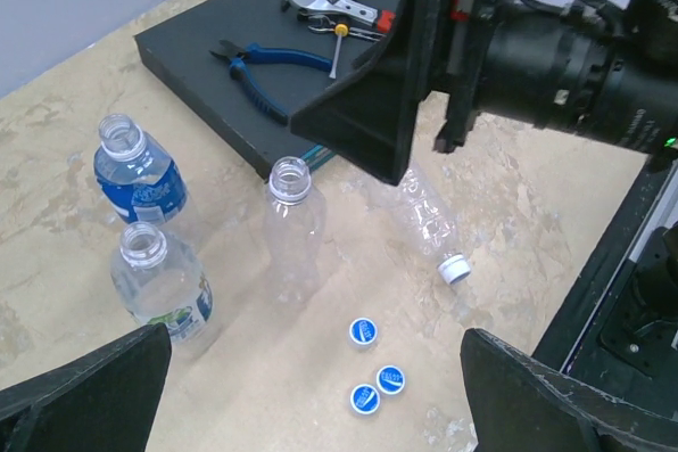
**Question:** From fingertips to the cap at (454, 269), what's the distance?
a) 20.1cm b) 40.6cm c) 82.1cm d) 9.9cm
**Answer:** b) 40.6cm

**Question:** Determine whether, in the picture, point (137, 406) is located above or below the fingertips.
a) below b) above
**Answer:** a) below

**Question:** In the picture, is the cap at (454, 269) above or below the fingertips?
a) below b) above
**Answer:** b) above

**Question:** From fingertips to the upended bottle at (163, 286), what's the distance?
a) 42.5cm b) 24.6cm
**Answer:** b) 24.6cm

